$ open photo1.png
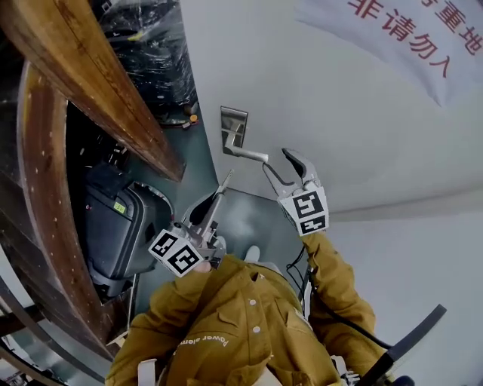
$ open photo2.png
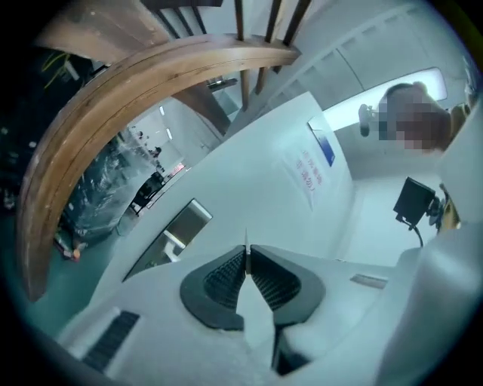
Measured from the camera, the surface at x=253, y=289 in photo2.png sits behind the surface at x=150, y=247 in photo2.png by 11.2cm.
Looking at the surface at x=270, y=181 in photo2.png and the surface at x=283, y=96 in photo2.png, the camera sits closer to the surface at x=270, y=181 in photo2.png.
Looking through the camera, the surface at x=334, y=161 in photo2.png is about 56.3cm away.
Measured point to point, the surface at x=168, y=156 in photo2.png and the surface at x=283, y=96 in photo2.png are 286.3cm apart.
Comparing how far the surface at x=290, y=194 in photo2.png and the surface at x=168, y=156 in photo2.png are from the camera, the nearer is the surface at x=290, y=194 in photo2.png.
